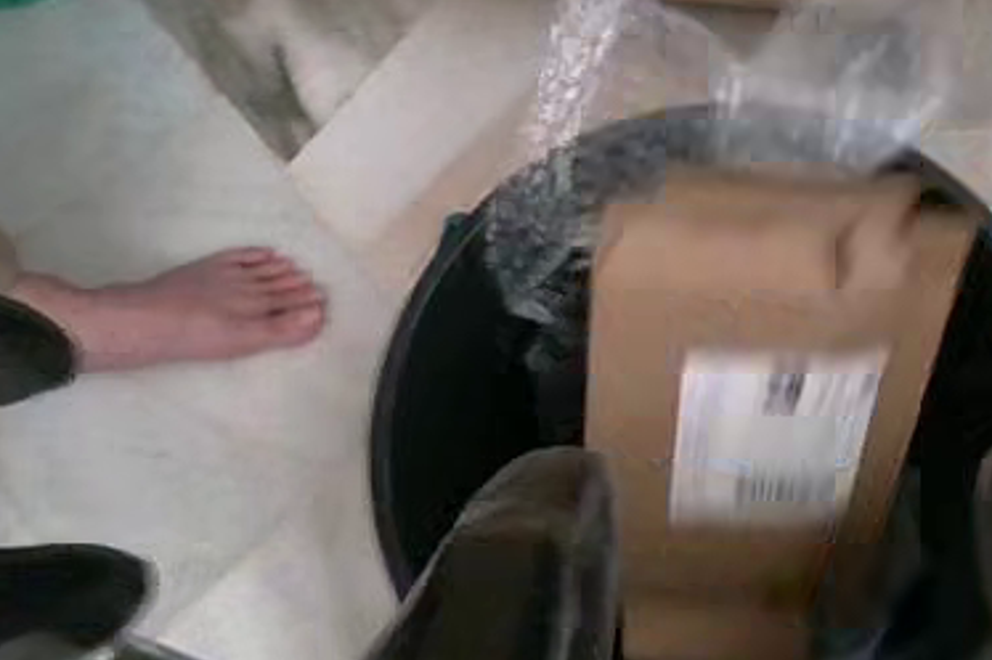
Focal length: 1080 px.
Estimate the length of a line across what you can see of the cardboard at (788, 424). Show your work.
Actual span ≈ 14.9 cm
Opposite edges: (587, 417), (910, 429)
Apparent span = √((910 - 587)² + (429 - 417)²) = 323 px
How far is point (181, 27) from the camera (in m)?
0.92
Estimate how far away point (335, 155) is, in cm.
86.1
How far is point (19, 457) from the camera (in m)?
0.83
